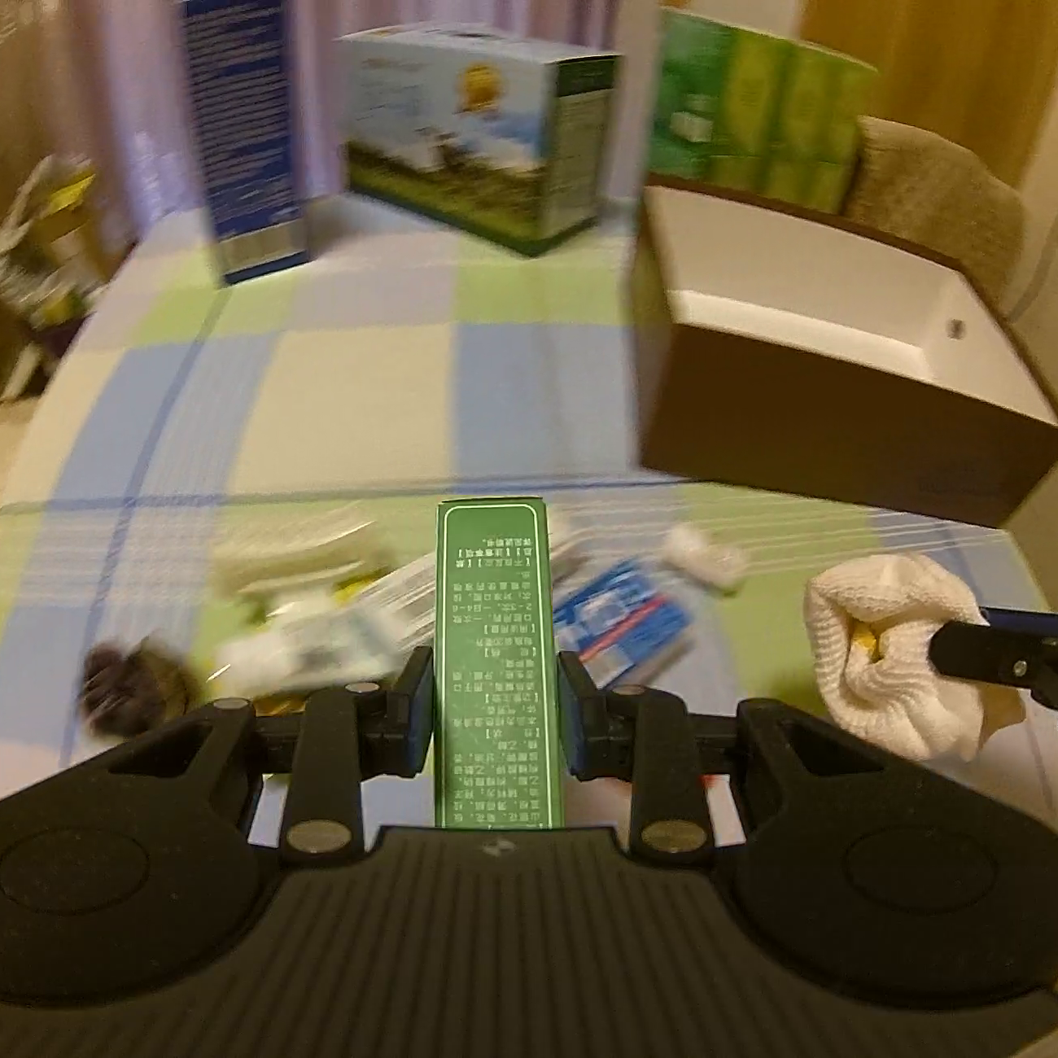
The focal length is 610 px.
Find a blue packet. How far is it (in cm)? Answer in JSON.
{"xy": [624, 619], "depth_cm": 29.1}
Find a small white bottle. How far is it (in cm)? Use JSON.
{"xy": [706, 554], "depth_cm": 32.8}
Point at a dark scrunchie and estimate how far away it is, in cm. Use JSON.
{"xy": [132, 684], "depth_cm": 24.6}
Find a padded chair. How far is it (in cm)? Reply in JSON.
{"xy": [937, 204], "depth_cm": 60.7}
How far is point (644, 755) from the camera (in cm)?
7.9
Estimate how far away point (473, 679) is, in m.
0.142
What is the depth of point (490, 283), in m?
0.525
